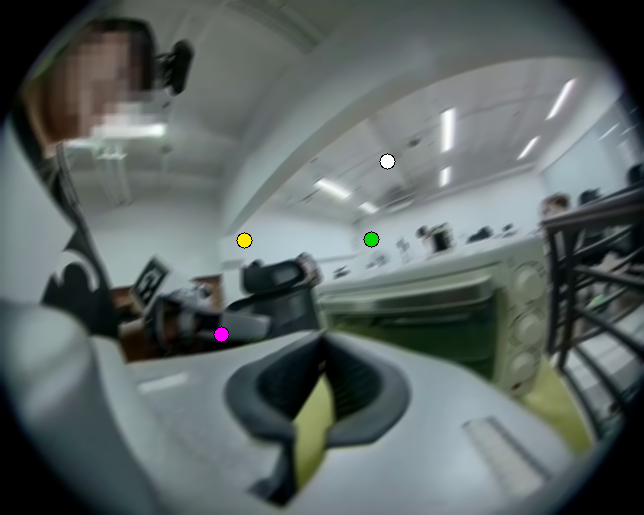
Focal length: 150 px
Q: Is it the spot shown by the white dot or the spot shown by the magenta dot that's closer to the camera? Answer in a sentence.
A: The spot shown by the white dot and the spot shown by the magenta dot differ in depth, and the closer of them is the spot shown by the magenta dot.
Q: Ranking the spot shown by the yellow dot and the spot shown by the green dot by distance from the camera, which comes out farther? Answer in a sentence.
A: Of the pair the spot shown by the yellow dot and the spot shown by the green dot, the one farther out is the spot shown by the green dot.
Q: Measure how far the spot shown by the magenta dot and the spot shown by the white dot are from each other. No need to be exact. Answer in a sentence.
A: A straight line from the spot shown by the magenta dot to the spot shown by the white dot would be 437 centimetres long.
